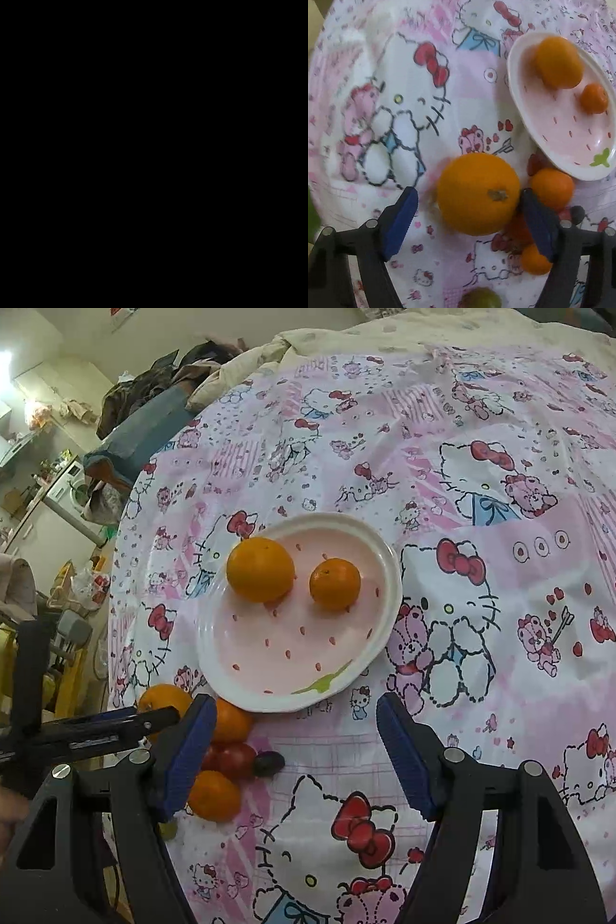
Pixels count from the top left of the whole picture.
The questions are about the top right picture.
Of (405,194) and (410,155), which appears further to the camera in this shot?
(410,155)

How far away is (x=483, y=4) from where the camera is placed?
16.7cm

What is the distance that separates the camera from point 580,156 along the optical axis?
162mm

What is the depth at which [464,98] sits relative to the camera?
5.46 inches

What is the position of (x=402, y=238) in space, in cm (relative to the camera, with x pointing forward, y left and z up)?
(8.3, 3.4, -4.8)

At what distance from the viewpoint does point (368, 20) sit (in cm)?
13.3

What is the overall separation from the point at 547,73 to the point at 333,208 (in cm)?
24.8

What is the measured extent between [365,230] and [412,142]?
0.07 meters

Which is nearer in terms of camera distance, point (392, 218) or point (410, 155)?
point (392, 218)

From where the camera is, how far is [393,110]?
0.12 m

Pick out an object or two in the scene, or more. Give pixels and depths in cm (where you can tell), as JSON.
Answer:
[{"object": "pink oval plate", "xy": [587, 140], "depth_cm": 17.2}, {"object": "small tangerine", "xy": [593, 98], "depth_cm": 15.7}, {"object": "green grape", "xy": [484, 305]}]

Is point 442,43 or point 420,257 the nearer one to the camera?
point 420,257

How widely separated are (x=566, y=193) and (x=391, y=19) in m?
0.25

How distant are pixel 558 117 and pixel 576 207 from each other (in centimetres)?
10.7

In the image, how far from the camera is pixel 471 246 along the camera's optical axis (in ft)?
0.42

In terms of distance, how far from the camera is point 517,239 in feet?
0.44

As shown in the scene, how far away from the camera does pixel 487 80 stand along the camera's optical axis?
148mm

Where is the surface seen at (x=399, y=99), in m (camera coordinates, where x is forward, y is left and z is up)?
(0.119, 0.048, 0.041)
